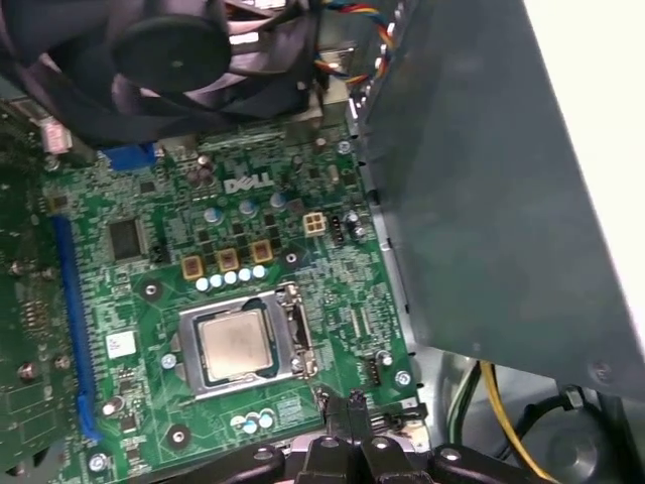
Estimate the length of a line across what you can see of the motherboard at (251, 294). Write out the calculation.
Real size ≈ 16.3 cm
Edge pixels: (70, 329), (385, 269)
Size in pixels = √((385 - 70)² + (329 - 269)²) = 321 px
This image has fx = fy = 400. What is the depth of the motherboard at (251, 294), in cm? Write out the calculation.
Depth = focal length × real size / size in pixels = 400 × 16.3 / 321 = 20.3 cm
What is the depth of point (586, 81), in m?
0.088
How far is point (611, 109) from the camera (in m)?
0.088
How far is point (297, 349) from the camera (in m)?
0.208
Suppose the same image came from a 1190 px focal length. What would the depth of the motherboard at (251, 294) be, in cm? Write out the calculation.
Depth = focal length × real size / size in pixels = 1190 × 16.3 / 321 = 60.4 cm
